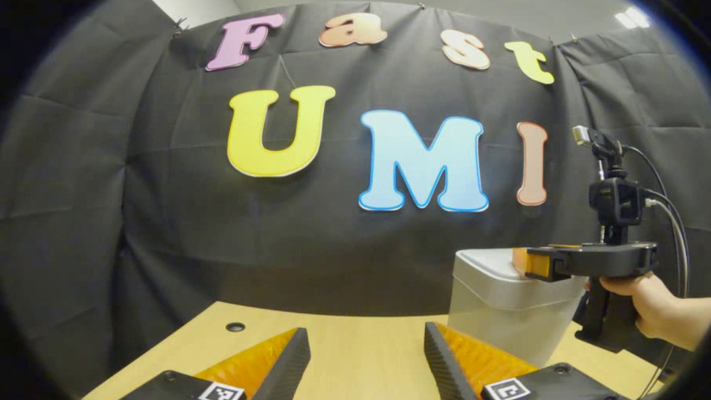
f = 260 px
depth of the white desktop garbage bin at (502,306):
0.280 m
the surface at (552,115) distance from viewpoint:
0.692 m
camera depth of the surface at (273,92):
0.703 m
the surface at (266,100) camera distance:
0.701 m
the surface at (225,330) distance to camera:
0.553 m
